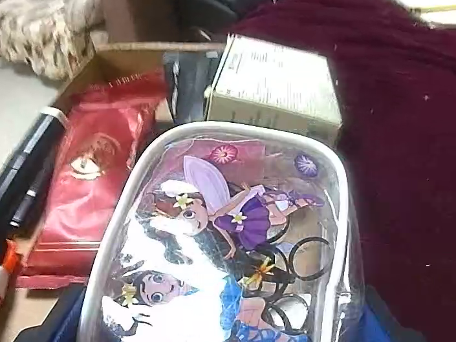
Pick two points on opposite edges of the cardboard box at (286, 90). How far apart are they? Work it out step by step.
Actual span ≈ 7.0 cm
Opposite edges: (216, 75), (338, 102)
Span in the image = √((338 - 216)² + (102 - 75)²) = 125 px
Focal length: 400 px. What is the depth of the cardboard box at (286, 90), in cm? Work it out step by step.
Distance = focal length · actual span / span in the image = 400 · 7.0 / 125 = 22.4 cm
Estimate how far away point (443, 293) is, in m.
0.190
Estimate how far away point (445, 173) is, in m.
0.248
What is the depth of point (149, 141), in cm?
26.6
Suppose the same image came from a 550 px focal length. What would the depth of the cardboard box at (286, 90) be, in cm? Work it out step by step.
Distance = focal length · actual span / span in the image = 550 · 7.0 / 125 = 30.8 cm
